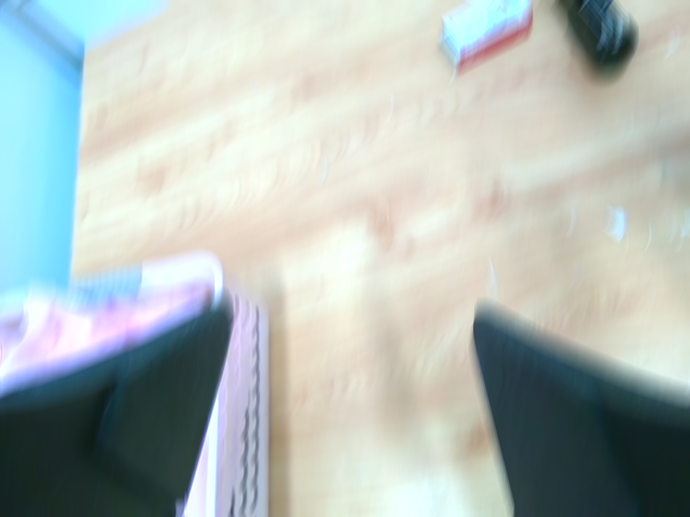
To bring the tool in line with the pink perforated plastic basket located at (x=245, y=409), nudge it left.
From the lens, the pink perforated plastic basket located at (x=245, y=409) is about 28cm away.
